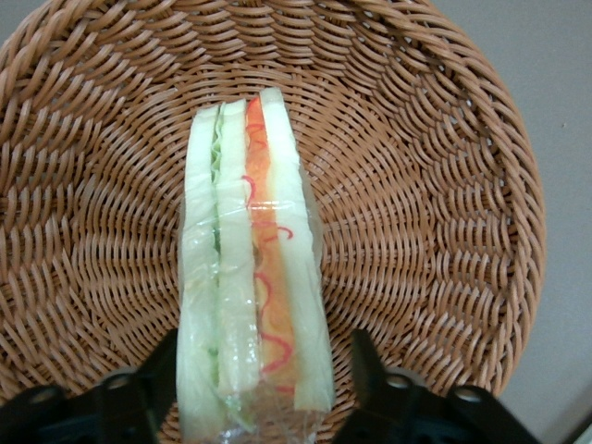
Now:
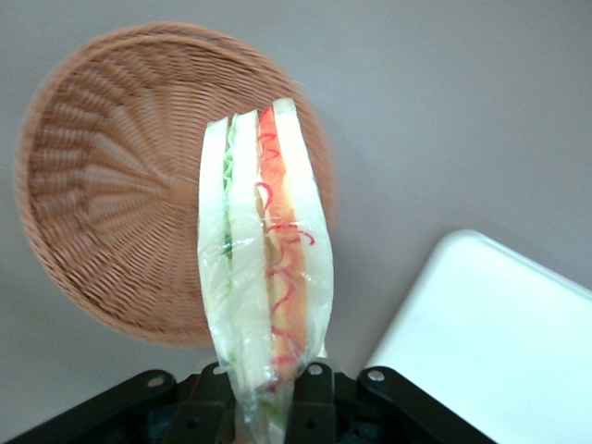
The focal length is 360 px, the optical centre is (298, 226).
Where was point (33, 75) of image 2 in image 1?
[12, 3]
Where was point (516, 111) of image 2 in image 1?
out of view
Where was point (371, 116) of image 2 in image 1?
[562, 172]
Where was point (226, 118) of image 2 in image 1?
moved
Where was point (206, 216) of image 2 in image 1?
moved
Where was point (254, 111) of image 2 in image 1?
moved
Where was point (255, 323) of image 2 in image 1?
moved
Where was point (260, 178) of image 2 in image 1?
moved
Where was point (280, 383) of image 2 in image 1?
moved
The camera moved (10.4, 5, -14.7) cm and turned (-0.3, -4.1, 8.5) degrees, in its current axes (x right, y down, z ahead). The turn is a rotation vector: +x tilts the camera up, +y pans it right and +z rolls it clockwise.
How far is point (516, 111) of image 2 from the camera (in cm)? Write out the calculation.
Same point in image 1: out of view, so can't triangulate
Depth by eye: about 35.9 cm
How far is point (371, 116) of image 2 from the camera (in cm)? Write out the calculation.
Same point in image 1: (562, 172)
Lens distortion: small
With the camera's turn undone = (562, 172) rotated by (0.3, 4.1, -8.5) degrees = (592, 124)
Disparity in x = 592 - 371 = 221 px
Pixels from centre = 592 - 298 = 294 px
Depth = (focal length * move right - pixels from centre * move ahead) / disparity = (360 * 10.4 - 294 * (-14.7)) / 221 = (3744 - (-4321.8)) / 221 = 8065.8 / 221 = 36.5 cm
